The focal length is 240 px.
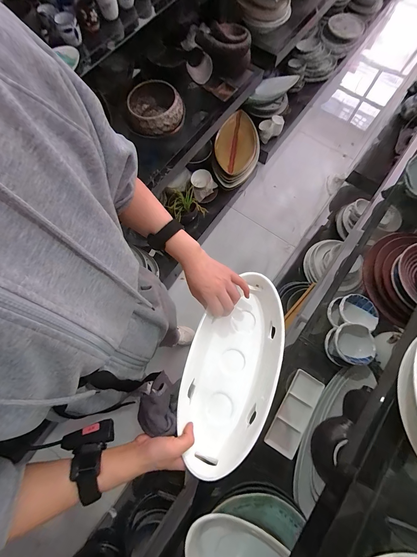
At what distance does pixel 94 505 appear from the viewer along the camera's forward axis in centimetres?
108.1

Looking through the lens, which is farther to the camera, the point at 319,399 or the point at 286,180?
the point at 286,180

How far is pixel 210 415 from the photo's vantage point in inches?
15.94

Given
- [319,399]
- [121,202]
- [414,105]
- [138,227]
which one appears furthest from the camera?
[414,105]

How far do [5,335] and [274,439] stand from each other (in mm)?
687

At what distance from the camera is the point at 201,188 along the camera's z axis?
4.167ft

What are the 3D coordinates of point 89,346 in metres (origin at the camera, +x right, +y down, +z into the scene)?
(-0.119, 0.068, 0.244)

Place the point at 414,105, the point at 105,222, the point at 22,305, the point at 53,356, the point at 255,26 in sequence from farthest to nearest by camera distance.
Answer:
the point at 414,105
the point at 255,26
the point at 105,222
the point at 53,356
the point at 22,305

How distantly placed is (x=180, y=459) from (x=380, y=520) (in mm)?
560

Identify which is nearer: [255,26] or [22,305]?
[22,305]

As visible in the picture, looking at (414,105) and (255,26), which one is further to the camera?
(414,105)

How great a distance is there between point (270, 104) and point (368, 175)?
2.538ft

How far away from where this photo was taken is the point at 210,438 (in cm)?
38.3

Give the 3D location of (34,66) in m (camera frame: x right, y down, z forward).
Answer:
(-0.127, -0.154, 0.176)

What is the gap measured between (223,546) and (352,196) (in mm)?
1802

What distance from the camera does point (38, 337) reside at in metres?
0.192

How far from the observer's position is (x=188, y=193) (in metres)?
1.256

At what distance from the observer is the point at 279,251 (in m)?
1.481

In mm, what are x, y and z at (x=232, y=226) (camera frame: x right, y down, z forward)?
(157, -337, 1574)

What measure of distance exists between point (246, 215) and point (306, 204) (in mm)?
401

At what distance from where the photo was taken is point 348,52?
171.4cm

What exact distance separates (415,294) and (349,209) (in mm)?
730

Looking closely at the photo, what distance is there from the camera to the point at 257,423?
0.379 meters
